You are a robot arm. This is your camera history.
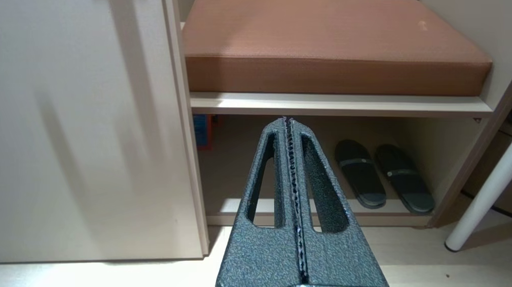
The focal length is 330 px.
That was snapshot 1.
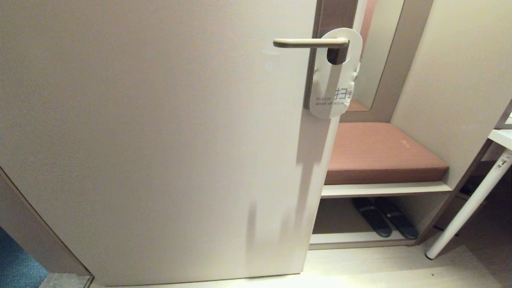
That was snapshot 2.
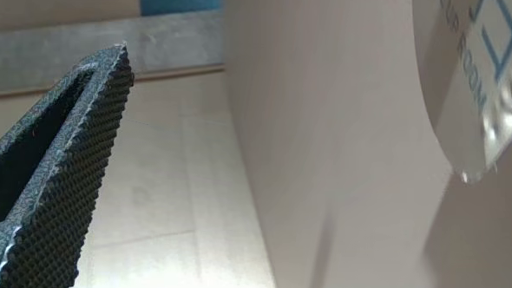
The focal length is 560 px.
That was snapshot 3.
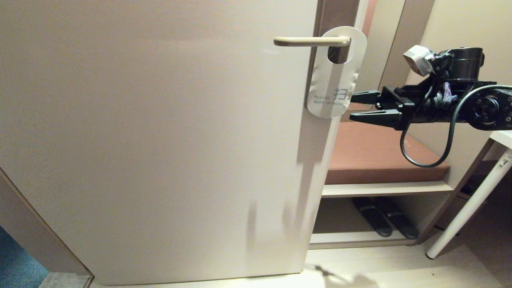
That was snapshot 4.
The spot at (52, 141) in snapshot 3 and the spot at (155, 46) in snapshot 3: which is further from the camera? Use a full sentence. Comparing the spot at (155, 46) in snapshot 3 and the spot at (52, 141) in snapshot 3, the more distant object is the spot at (155, 46) in snapshot 3.
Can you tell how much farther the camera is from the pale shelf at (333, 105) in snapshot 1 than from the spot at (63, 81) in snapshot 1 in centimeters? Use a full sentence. Measured from the camera, the pale shelf at (333, 105) in snapshot 1 sits behind the spot at (63, 81) in snapshot 1 by 17.2 centimetres.
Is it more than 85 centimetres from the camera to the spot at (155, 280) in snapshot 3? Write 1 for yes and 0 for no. 1
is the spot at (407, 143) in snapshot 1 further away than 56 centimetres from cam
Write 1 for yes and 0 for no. 1
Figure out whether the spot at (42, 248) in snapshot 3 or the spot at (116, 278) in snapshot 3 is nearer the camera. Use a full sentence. Of the two, the spot at (116, 278) in snapshot 3 and the spot at (42, 248) in snapshot 3, the one nearest the camera is the spot at (42, 248) in snapshot 3.
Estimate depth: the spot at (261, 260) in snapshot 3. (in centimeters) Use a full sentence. Relative to the camera, the spot at (261, 260) in snapshot 3 sits at a depth of 108.2 centimetres.
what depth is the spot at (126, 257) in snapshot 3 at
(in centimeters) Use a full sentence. The image puts the spot at (126, 257) in snapshot 3 at a depth of 109.9 centimetres.
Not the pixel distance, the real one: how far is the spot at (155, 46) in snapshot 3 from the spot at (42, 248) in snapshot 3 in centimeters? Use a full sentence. Taking depth into account, the spot at (155, 46) in snapshot 3 and the spot at (42, 248) in snapshot 3 are 143.4 centimetres apart.
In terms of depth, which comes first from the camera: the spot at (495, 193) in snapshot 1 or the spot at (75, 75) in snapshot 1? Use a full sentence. Of the spot at (495, 193) in snapshot 1 and the spot at (75, 75) in snapshot 1, the shallower in depth is the spot at (75, 75) in snapshot 1.
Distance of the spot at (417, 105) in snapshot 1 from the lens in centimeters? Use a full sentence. Along the camera's viewing axis, the spot at (417, 105) in snapshot 1 is 71.2 centimetres out.
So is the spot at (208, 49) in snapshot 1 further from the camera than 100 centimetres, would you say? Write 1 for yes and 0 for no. 0
